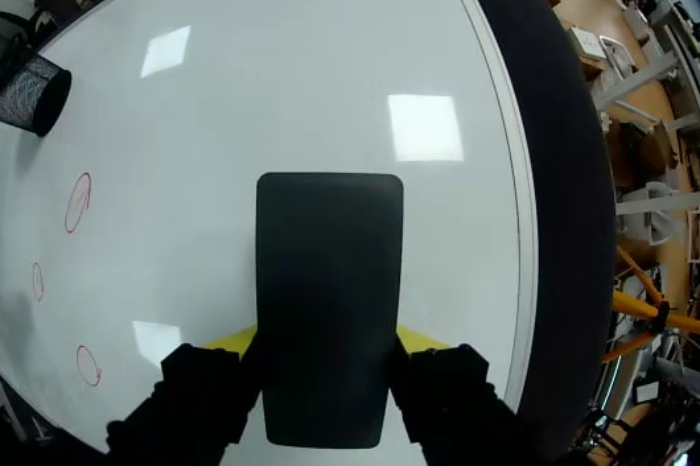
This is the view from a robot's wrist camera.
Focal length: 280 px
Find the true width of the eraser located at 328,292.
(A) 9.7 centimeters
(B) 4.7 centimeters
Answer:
(B)
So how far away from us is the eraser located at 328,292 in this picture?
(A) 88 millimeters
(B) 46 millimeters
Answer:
(A)
